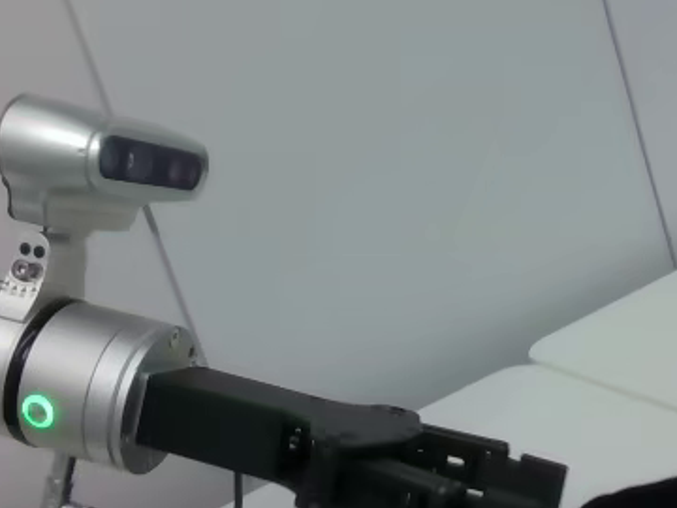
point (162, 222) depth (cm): 81
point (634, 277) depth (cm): 94
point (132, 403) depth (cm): 46
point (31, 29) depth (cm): 76
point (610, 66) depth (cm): 90
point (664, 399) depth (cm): 69
